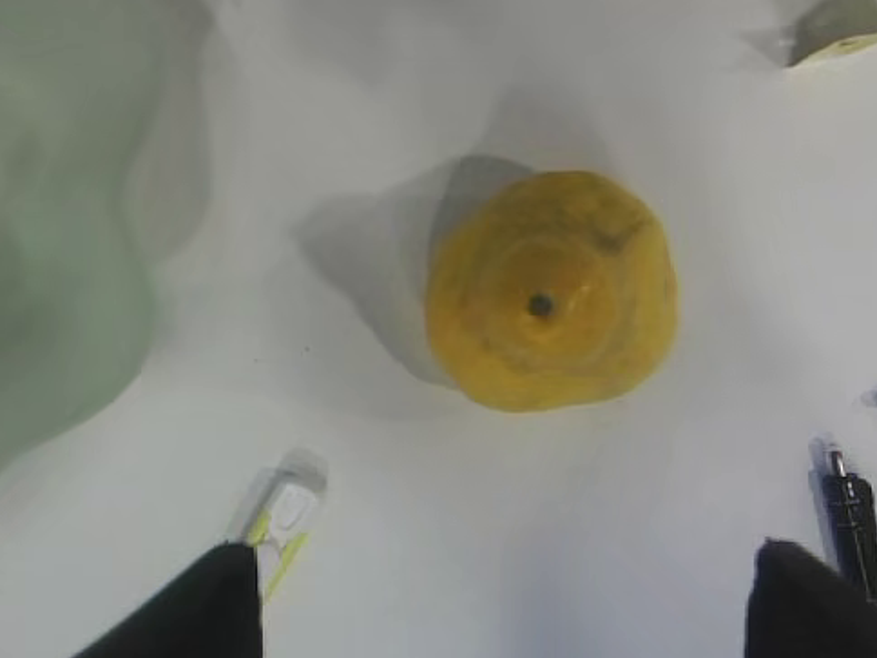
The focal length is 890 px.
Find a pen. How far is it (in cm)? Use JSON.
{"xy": [848, 497], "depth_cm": 30.4}
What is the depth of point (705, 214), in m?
0.30
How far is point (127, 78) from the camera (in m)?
0.26
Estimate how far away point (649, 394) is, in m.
0.30
